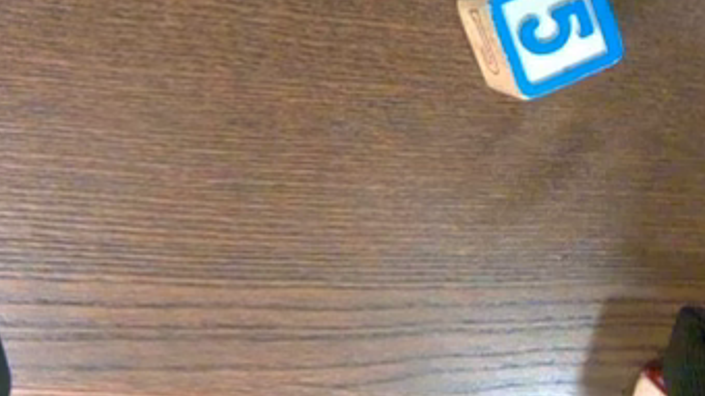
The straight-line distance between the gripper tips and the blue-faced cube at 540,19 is 110 mm.
